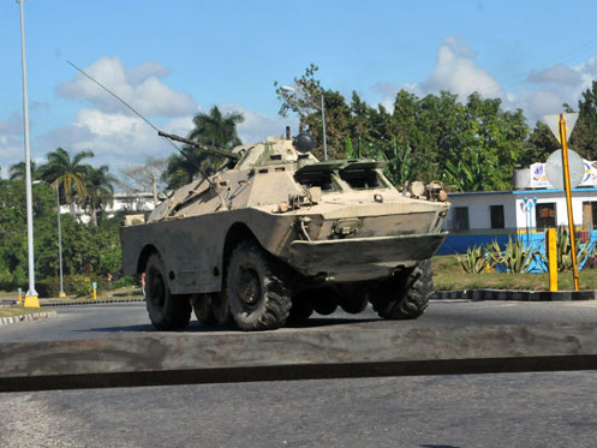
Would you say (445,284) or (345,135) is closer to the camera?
(445,284)

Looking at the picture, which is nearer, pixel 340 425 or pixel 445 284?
pixel 340 425

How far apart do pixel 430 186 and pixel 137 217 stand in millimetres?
5356

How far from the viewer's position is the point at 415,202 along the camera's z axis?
1255 cm

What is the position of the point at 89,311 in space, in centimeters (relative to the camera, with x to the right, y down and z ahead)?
(-524, 220, 2933)

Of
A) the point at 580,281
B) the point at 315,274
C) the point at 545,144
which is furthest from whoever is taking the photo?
the point at 545,144

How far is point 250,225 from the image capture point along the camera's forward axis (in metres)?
12.7

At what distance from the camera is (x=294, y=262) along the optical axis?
12.3 meters

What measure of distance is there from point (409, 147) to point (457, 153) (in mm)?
11965

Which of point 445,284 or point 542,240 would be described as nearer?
point 445,284

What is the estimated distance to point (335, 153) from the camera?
52.3 meters

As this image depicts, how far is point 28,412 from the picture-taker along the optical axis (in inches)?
298

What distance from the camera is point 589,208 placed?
119 ft

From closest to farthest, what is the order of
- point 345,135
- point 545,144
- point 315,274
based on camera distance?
point 315,274, point 345,135, point 545,144

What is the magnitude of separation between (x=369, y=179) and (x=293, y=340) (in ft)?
34.6

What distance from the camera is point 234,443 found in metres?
5.65

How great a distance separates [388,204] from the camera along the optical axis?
12356 mm

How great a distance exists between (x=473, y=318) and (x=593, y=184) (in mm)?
24842

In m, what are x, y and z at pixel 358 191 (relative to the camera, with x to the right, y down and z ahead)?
(0.67, -0.36, 13.06)

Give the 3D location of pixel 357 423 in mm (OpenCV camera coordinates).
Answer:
(312, 1055, 6161)

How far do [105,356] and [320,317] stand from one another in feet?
42.7

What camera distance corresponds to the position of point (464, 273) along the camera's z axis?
25.6 meters

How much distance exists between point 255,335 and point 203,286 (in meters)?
10.7
